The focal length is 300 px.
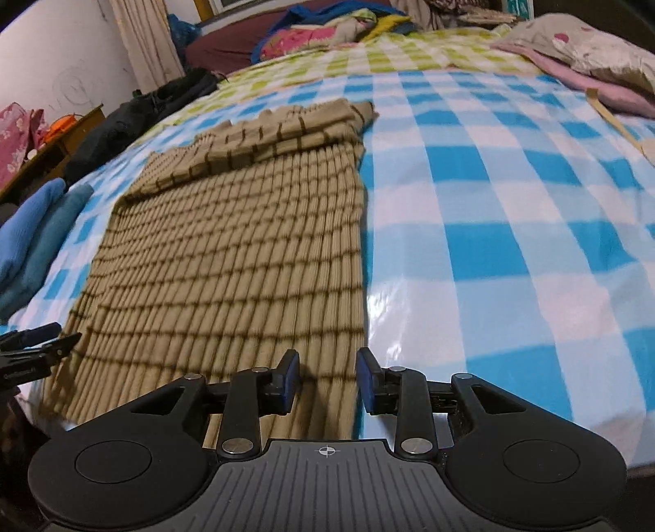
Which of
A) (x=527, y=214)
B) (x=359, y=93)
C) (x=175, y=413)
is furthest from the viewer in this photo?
(x=359, y=93)

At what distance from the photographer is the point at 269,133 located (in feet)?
1.11

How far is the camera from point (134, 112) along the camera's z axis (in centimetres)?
77.6

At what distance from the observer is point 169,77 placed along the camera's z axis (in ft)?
5.90

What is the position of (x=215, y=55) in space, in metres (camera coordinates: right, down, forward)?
(-0.881, -1.775, 1.783)

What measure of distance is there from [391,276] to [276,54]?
78.28 inches

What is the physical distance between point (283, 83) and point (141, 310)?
0.68 meters

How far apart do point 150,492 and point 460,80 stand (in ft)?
2.26

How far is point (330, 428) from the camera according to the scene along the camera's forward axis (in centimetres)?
14.5

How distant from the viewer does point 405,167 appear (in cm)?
27.3

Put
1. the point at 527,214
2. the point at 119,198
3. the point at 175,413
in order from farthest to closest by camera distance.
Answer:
the point at 119,198
the point at 527,214
the point at 175,413

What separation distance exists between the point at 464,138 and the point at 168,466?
13.99 inches

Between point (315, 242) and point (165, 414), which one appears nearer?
point (165, 414)

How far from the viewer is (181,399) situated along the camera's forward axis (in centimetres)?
7.0

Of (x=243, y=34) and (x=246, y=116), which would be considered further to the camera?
(x=243, y=34)

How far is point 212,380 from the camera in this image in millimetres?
175

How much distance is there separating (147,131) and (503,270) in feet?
3.57

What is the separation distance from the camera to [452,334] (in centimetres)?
16.5

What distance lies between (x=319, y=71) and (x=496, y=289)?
75.6 centimetres

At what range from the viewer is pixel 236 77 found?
1023mm

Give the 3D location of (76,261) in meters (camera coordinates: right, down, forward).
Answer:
(-0.384, -0.032, 0.349)

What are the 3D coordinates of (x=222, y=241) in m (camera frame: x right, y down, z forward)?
(-0.095, -0.037, 0.260)

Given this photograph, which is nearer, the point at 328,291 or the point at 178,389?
the point at 178,389
